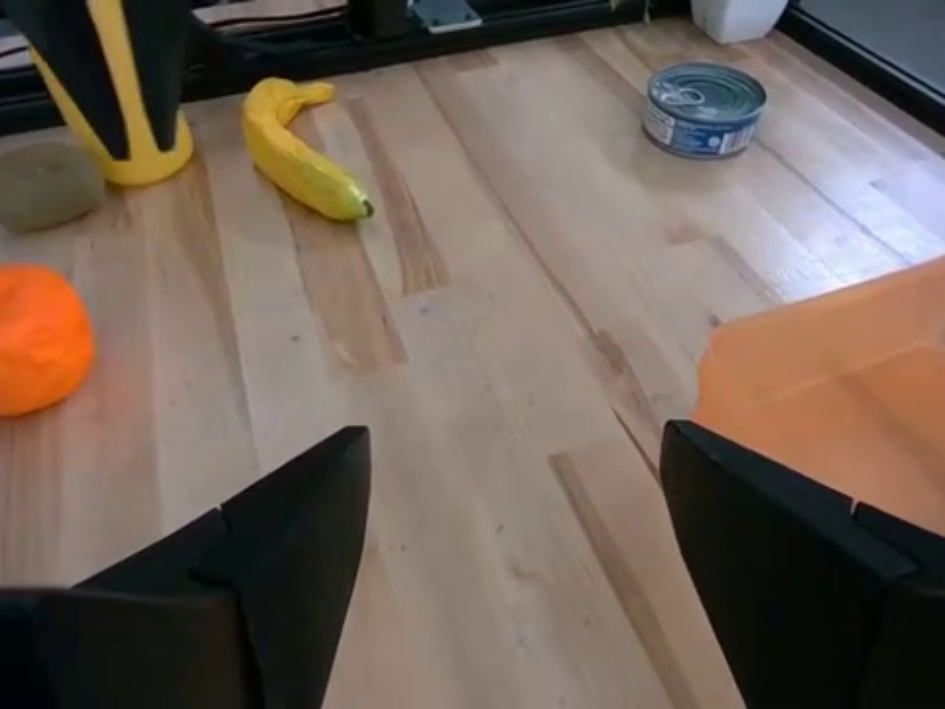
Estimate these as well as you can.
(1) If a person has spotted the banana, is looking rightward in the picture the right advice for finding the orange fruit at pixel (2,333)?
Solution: no
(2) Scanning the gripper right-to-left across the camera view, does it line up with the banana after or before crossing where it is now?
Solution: after
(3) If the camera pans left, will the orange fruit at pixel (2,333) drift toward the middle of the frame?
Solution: yes
